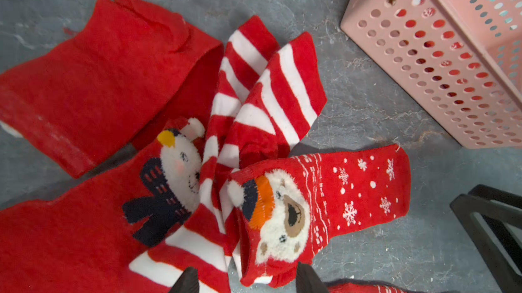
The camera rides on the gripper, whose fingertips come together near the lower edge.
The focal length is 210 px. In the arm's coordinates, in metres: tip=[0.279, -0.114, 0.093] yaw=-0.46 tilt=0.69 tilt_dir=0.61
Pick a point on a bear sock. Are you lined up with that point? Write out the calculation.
Bear sock: pixel (316, 207)
Going straight down, the gripper lands at: (219, 252)
Offset right in the image ≈ 0.096 m
Offset up in the image ≈ 0.023 m
Image right, in the arm's axes = (cos(yaw), sin(yaw)) = (cos(-0.46), sin(-0.46)) = (0.896, -0.444)
Image up, in the arm's axes = (-sin(yaw), cos(yaw)) = (0.444, 0.896)
Move = offset right * image right + offset up * image up = 0.096 * (0.896, -0.444) + 0.023 * (0.444, 0.896) = (0.096, -0.022) m
Goal = tip + move = (0.279, -0.114) + (0.096, -0.022) = (0.375, -0.136) m
Length of the move = sqrt(0.096^2 + (-0.022)^2) = 0.098 m
Lined up (within 0.02 m)? 0.098 >= 0.02, so no
